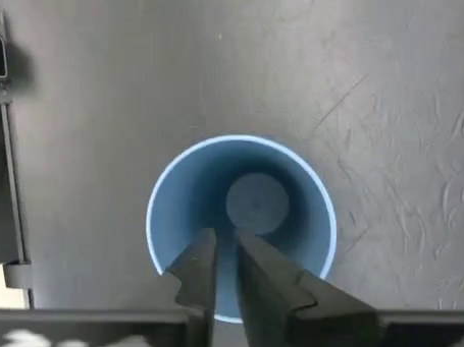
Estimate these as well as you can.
With respect to the fingers, the blue cup is located on the right.
Depth-wise, along the approach, the blue cup lies in front of the fingers by 15.3cm.
